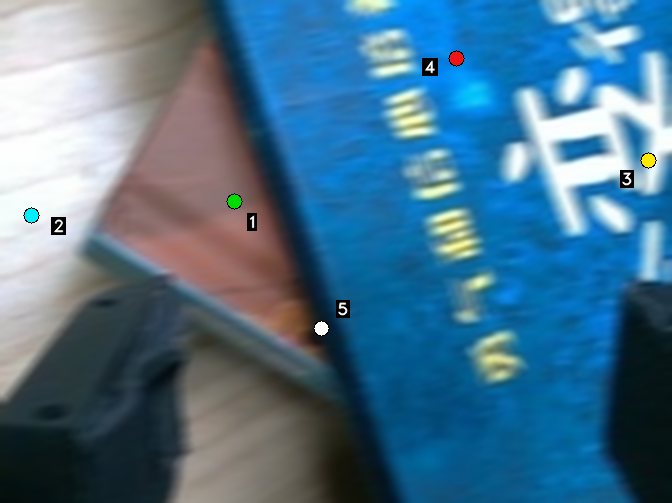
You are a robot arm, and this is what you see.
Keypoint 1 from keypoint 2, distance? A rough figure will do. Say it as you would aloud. Three centimetres
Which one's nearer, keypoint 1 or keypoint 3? Keypoint 1
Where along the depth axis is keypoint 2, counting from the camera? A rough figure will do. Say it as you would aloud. Twelve centimetres
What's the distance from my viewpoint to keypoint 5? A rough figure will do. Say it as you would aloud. Ten centimetres
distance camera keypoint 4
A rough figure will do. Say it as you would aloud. Twelve centimetres
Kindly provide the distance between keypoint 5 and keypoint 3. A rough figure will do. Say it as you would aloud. Seven centimetres
